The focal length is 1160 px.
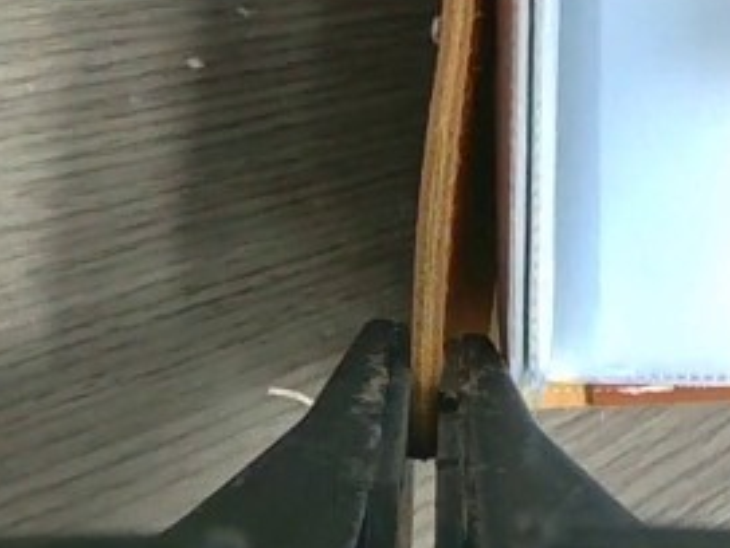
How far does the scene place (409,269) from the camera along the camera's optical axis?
0.621ft

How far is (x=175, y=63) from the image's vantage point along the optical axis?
16.2 centimetres

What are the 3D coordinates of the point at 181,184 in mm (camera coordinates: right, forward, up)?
(-25, 162, 13)

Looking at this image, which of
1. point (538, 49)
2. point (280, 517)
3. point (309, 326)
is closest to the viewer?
point (280, 517)

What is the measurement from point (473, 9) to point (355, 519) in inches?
2.98

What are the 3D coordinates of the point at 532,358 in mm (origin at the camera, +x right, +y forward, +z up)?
(20, 137, -10)

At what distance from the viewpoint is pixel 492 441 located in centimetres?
10.4

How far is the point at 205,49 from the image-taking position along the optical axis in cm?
16.4

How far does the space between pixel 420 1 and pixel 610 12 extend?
43 millimetres

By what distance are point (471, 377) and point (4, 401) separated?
60 millimetres

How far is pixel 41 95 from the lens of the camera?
5.87 inches

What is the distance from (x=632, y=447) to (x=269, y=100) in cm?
10.4

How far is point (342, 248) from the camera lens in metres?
0.18

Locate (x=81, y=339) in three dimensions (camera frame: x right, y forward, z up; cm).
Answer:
(-3.6, 15.3, -0.8)

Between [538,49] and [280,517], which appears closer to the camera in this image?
[280,517]

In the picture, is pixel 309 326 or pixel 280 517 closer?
pixel 280 517

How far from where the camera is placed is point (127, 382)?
157 mm

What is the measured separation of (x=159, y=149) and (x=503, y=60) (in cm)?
4.9

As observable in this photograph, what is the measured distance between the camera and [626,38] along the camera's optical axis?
15.6 cm

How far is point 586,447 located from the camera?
0.22 m

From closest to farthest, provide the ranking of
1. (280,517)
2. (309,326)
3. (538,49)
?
(280,517)
(538,49)
(309,326)

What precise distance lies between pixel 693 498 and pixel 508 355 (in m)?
0.12
